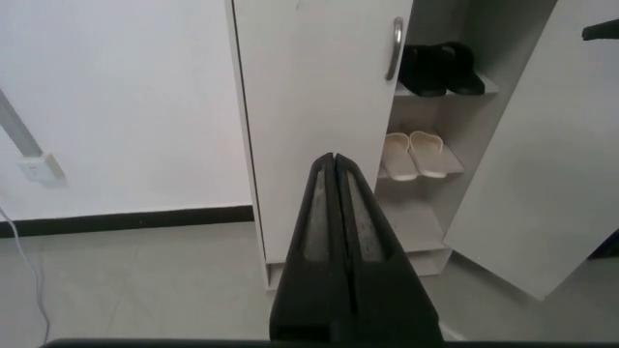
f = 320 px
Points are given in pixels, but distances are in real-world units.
If I drew a straight line from the spot at <137, 212> to the spot at <241, 46>, how long would it be? 81.8 centimeters
If I drew a straight line from the spot at <86, 110> to the spot at <166, 215>, how long would it be? 41.6 centimeters
If I drew a straight line from the spot at <144, 31> to the spot at <471, 217>, how long would it be? 93.4 centimeters
